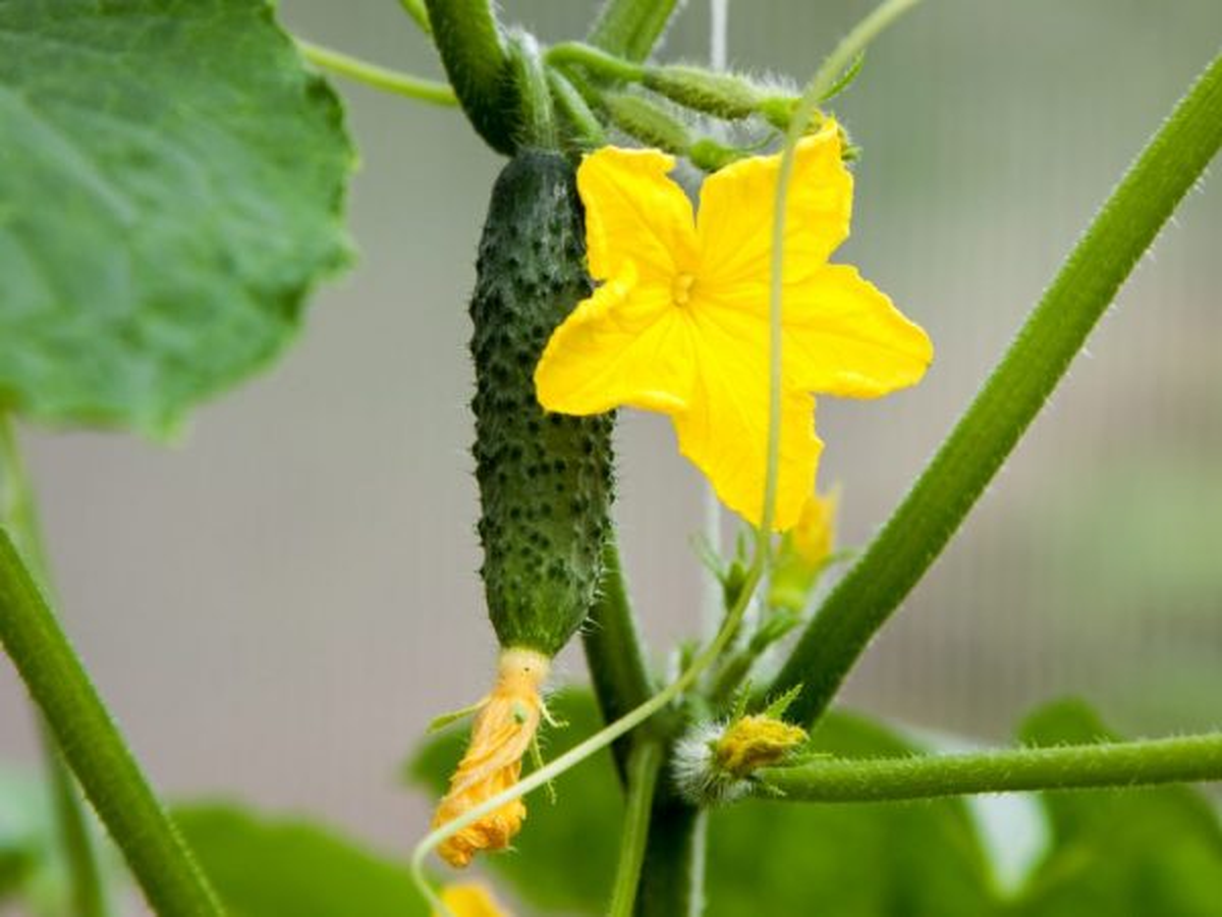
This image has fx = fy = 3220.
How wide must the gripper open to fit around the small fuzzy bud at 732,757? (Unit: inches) About 0.4 inches.
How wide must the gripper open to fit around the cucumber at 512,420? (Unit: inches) About 0.8 inches.
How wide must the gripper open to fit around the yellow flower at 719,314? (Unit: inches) About 2.1 inches.
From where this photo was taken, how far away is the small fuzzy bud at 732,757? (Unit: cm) Estimated at 48.1 centimeters.
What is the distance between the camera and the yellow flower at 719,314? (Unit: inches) About 18.5 inches.
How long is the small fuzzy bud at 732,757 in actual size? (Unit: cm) Looks like 2.0 centimeters.
